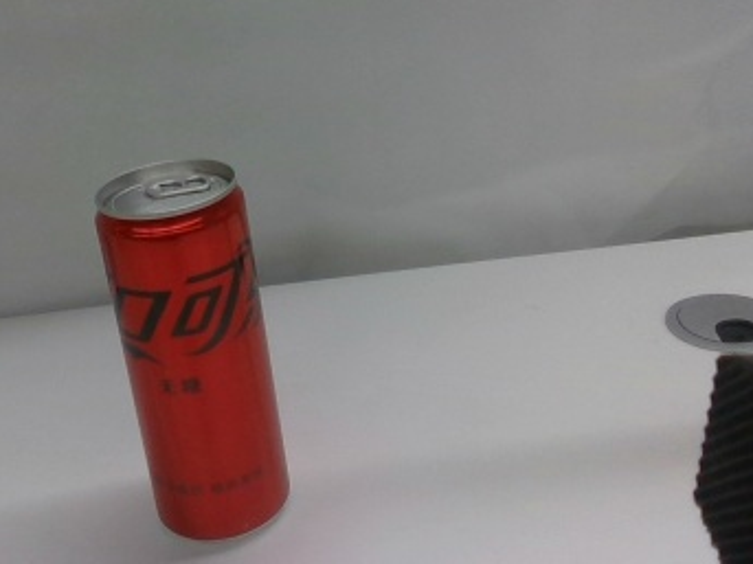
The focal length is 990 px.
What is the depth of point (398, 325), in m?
0.54
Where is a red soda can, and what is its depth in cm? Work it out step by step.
Position in the image: (194, 358)
Opposite edges: (126, 363), (266, 337)
Span in the image = √((266 − 126)² + (363 − 337)²) = 142 px
Real span ≈ 5.4 cm
Depth = focal length × real span ÷ span in the image = 990 × 5.4 ÷ 142 = 37.6 cm
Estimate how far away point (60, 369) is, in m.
0.55
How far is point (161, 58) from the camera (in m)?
0.58
